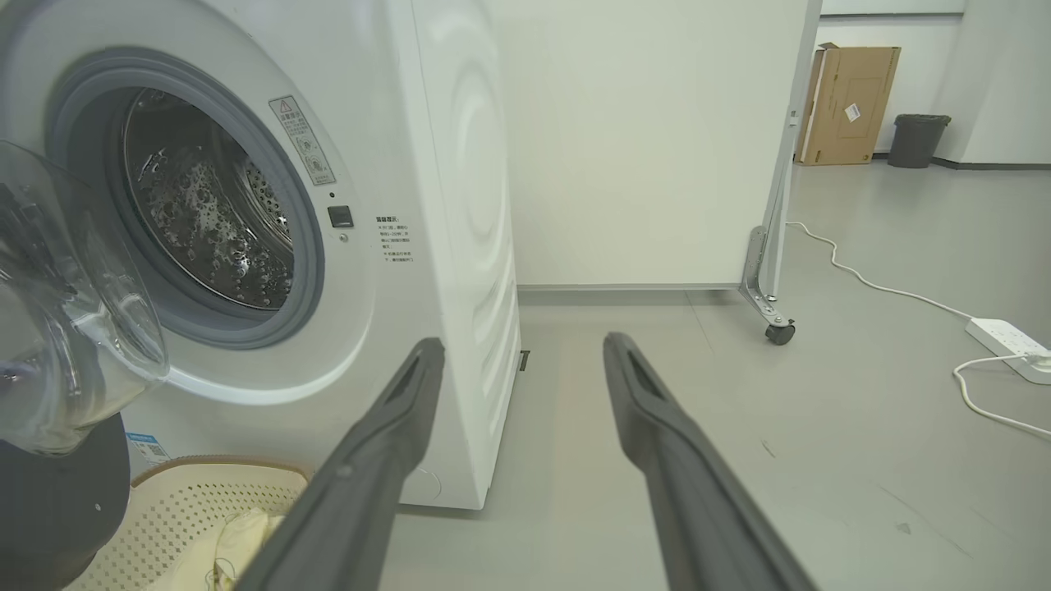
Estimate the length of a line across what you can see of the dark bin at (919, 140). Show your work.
Physical size: about 24.3 cm
Edges: (894, 135), (936, 144)
Size in the image = sqrt((936 - 894)^2 + (144 - 135)^2) = 43 px
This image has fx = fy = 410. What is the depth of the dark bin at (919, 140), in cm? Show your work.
Distance = focal length * physical size / size in the image = 410 * 24.3 / 43 = 231.7 cm
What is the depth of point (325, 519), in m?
0.063
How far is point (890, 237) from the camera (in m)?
1.449
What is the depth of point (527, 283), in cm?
110.9
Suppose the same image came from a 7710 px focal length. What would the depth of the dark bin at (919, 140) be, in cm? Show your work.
Distance = focal length * physical size / size in the image = 7710 * 24.3 / 43 = 4357.0 cm
